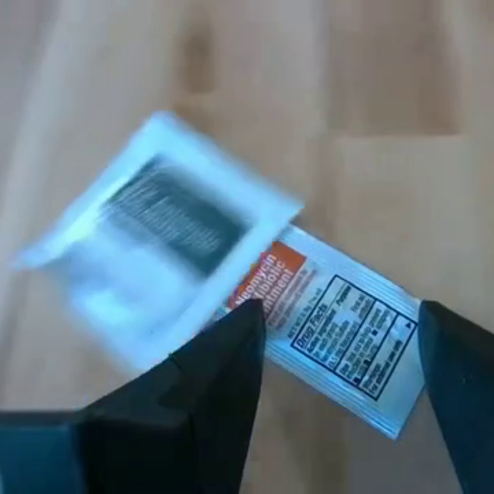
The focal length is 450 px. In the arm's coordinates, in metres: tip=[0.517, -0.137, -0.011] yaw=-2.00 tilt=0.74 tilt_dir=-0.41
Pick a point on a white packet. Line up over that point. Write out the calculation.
White packet: pixel (154, 244)
Going straight down, the gripper lands at: (349, 327)
Gap right in the image ~ -0.049 m
Gap up in the image ~ 0.021 m
Image right, in the arm's axes = (cos(yaw), sin(yaw)) = (cos(-2.00), sin(-2.00)) = (-0.416, -0.909)
Image up, in the arm's axes = (-sin(yaw), cos(yaw)) = (0.909, -0.416)
Move = gap right * image right + gap up * image up = -0.049 * (-0.416, -0.909) + 0.021 * (0.909, -0.416) = (0.039, 0.036) m
Target = tip + move = (0.517, -0.137) + (0.039, 0.036) = (0.556, -0.101) m
Length of the move = sqrt(0.039**2 + 0.036**2) = 0.053 m
Lined up before the move (within 0.02 m)? 0.053 >= 0.02, so no
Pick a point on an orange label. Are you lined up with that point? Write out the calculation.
Orange label: pixel (272, 273)
Going straight down, the gripper lands at: (349, 327)
Gap right in the image ~ -0.019 m
Gap up in the image ~ 0.013 m
Image right, in the arm's axes = (cos(yaw), sin(yaw)) = (cos(-2.00), sin(-2.00)) = (-0.416, -0.909)
Image up, in the arm's axes = (-sin(yaw), cos(yaw)) = (0.909, -0.416)
Move = gap right * image right + gap up * image up = -0.019 * (-0.416, -0.909) + 0.013 * (0.909, -0.416) = (0.020, 0.012) m
Target = tip + move = (0.517, -0.137) + (0.020, 0.012) = (0.537, -0.125) m
Length of the move = sqrt(0.020**2 + 0.012**2) = 0.023 m
Lined up (within 0.02 m)? 0.023 >= 0.02, so no
